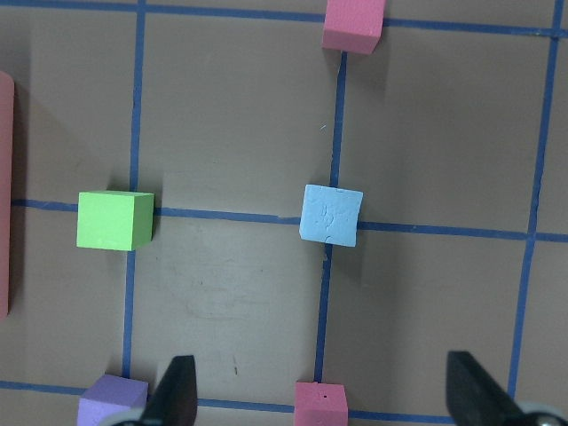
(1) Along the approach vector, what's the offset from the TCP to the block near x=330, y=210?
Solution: Close to 0.281 meters.
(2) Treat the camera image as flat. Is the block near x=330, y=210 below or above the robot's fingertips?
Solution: The block near x=330, y=210 appears above the robot's fingertips in the camera image.
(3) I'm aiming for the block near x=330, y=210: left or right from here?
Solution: Right.
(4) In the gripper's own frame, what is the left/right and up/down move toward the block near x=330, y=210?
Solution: It's 0.032 meters right and 0.030 meters up.
